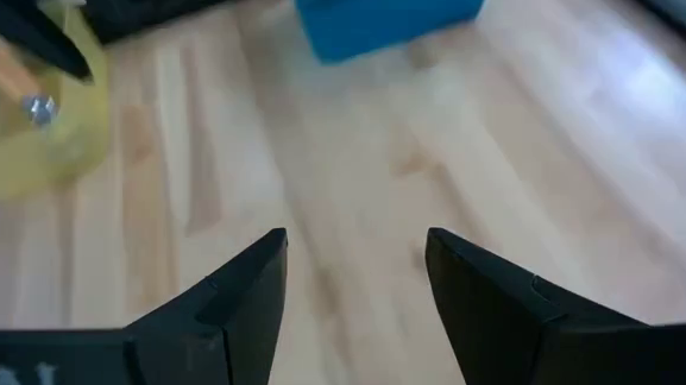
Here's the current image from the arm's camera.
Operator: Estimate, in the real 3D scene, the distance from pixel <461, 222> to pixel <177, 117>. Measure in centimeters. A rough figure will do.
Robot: Straight line: 28 cm.
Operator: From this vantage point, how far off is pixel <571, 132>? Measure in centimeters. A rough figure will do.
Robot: 30 cm from the camera.
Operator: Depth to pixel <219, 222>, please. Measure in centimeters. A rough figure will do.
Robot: 30 cm or so.
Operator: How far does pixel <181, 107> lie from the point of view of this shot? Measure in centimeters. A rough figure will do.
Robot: It's roughly 37 cm from the lens.
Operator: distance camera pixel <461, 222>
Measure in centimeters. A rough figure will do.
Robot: It's 28 cm away.
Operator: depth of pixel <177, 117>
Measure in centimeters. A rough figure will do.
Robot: Approximately 37 cm.
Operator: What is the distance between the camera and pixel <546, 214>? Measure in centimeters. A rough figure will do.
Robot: The depth is 27 cm.
